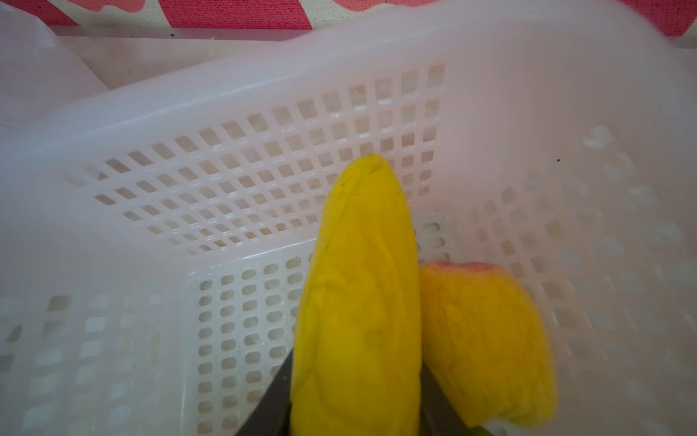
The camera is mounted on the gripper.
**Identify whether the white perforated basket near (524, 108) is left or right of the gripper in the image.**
Right

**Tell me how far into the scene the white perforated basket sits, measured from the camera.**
Roughly 9.0 centimeters

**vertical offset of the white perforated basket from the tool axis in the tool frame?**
Up 7.8 centimeters

